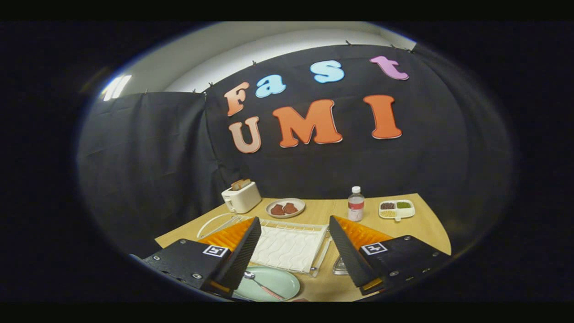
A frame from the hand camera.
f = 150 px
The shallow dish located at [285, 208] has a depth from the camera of 686 mm.
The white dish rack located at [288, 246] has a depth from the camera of 424 mm.
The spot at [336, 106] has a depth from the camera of 667 mm.
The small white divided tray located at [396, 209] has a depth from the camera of 460 mm.
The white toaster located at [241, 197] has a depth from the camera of 692 mm.
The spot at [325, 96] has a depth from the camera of 679 mm.
